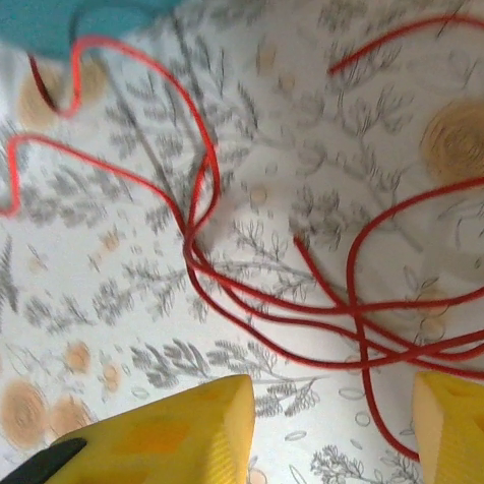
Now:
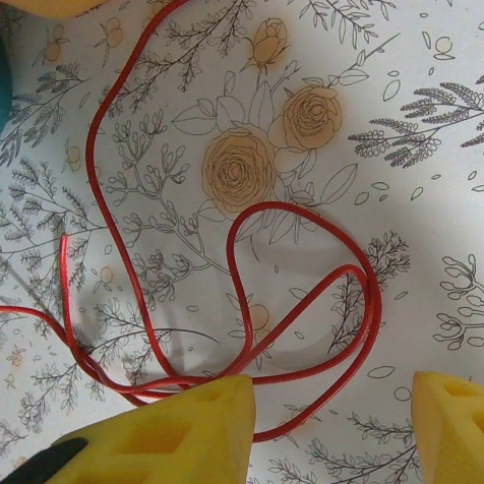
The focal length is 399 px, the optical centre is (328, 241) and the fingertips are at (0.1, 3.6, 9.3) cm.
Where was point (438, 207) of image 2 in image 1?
out of view
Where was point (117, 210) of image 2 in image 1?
[300, 133]
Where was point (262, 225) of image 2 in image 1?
[479, 213]
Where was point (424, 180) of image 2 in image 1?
out of view
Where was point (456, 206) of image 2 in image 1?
out of view
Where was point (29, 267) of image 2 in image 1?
[163, 153]
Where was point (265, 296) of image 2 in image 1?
[452, 287]
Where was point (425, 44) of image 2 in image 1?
out of view
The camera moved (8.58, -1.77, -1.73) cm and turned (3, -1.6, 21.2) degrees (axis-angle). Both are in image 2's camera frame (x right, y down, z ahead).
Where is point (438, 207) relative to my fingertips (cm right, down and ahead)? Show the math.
In image 1: out of view, so can't triangulate
Depth by eye ≈ 14.5 cm
Right of the camera = (x - centre x) · depth / focal length = (438 - 328) · 14.5 / 399 = 4.0 cm
Down from the camera = (y - centre y) · depth / focal length = (207 - 241) · 14.5 / 399 = -1.2 cm
From the fingertips = (right, down, depth) - fingertips = (4.0, -1.2, 14.5) - (0.1, 3.6, 9.3) = (3.9, -4.8, 5.2) cm
Is that point where the fingertips would close? no
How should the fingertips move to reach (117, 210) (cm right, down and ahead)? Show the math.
In image 1: (300, 133)
Lens distortion: small
Corrected for the turn = (300, 133) rotated by (-3, 1.6, -21.2) degrees = (278, 170)
Parallax in x = 278 - 117 = 161 px
Pixels from centre = 278 - 328 = -50 px
Depth = (focal length · move right - pixels from centre · move ahead) / parallax = (399 · 8.58 - (-50) · (-1.73)) / 161 = (3423.42 - 86.5) / 161 = 3336.92 / 161 = 20.7 cm
Right of the camera = (x - centre x) · depth / focal length = (117 - 328) · 20.7 / 399 = -10.9 cm
Down from the camera = (y - centre y) · depth / focal length = (210 - 241) · 20.7 / 399 = -1.6 cm
From the fingertips = (right, down, depth) - fingertips = (-10.9, -1.6, 20.7) - (0.1, 3.6, 9.3) = (-11.0, -5.2, 11.4) cm
Is that point where the fingertips would close? no
